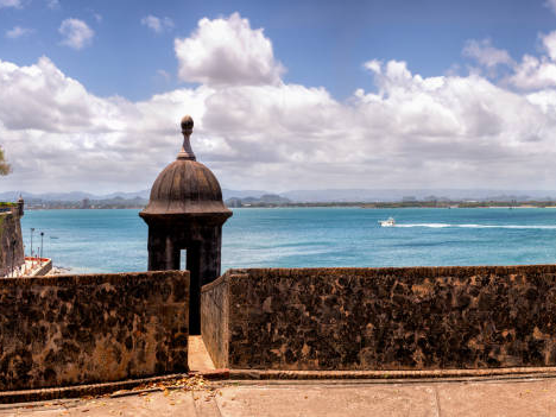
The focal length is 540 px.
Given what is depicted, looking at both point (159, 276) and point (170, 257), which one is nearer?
point (159, 276)

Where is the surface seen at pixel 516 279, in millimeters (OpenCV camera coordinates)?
(3069, 920, 6872)

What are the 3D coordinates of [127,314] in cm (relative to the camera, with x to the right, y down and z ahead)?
(-185, 130, 668)

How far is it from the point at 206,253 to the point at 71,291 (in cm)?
499

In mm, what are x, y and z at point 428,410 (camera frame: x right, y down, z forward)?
(1624, 2184, 5786)

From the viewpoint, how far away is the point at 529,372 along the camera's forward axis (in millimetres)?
6764

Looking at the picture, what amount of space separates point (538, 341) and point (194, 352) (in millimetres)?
5686

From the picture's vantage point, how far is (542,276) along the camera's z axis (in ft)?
22.5

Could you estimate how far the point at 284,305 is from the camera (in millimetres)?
6812

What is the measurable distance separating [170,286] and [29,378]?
1.92 meters

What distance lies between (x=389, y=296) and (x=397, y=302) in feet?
0.43

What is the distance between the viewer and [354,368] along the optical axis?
6.82 metres

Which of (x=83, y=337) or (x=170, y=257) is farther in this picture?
(x=170, y=257)

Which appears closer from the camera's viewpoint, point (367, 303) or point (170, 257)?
point (367, 303)

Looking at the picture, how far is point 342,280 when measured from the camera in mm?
6833

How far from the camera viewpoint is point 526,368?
6819 millimetres

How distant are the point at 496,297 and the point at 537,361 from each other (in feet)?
3.28

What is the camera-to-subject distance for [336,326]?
6.84m

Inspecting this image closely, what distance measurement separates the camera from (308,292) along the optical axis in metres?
6.82

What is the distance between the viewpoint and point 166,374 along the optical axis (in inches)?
269

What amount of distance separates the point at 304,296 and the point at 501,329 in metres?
2.58
